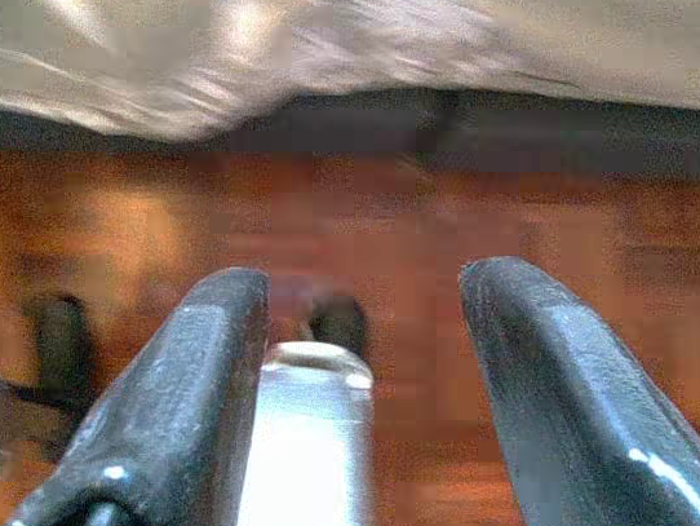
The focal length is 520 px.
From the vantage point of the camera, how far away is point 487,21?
32.0cm

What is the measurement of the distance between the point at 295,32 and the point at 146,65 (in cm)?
9.7

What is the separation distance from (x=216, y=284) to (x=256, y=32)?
276 mm

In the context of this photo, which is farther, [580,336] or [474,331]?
[474,331]

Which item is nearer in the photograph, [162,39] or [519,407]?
[519,407]

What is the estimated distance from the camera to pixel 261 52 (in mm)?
335

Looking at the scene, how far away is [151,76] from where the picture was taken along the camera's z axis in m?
0.337

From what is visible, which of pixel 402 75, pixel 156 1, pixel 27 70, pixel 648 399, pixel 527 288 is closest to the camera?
pixel 648 399

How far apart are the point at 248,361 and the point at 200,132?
38.6 cm

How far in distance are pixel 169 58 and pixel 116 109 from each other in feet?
0.260

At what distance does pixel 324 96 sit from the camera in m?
0.423

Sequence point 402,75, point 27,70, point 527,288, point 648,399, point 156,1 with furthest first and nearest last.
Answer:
1. point 402,75
2. point 27,70
3. point 156,1
4. point 527,288
5. point 648,399

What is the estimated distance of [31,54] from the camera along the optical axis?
1.037 feet

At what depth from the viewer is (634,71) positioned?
358mm

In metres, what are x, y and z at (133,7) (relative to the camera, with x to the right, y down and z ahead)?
(-0.122, -0.144, 0.284)

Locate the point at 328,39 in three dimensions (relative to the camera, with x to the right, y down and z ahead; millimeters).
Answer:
(-14, -146, 332)

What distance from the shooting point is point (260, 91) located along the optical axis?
1.272 feet

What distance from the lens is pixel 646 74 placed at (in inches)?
14.21

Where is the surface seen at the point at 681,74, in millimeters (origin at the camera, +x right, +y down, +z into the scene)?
(238, -135, 362)

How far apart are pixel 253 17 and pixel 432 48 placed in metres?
0.122

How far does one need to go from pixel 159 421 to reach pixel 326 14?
0.303 metres

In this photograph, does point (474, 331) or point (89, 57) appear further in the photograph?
point (89, 57)

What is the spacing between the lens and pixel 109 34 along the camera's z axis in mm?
300
